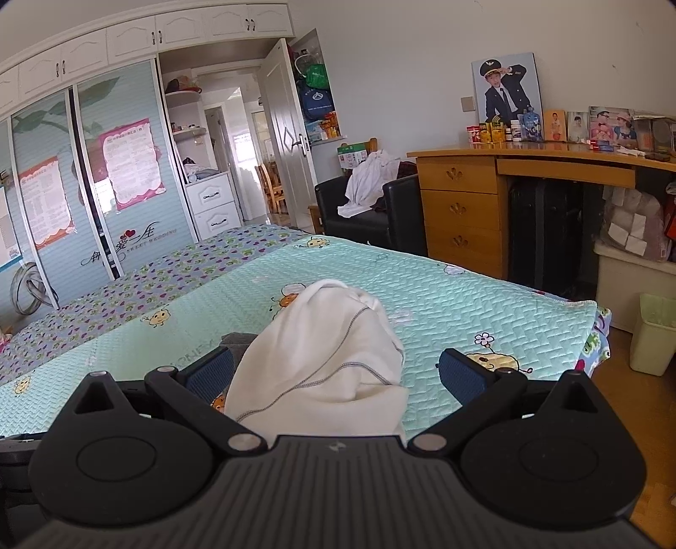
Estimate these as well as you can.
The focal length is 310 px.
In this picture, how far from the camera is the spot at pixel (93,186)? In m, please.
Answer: The spot at pixel (93,186) sits about 1.698 meters away.
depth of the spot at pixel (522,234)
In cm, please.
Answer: That's 108.1 centimeters.
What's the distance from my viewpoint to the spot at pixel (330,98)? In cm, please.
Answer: Its depth is about 234.3 centimeters.
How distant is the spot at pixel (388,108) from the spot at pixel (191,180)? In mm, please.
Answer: I get 1537 millimeters.
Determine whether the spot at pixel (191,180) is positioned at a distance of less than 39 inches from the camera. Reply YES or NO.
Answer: NO
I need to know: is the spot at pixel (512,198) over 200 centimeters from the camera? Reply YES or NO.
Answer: NO
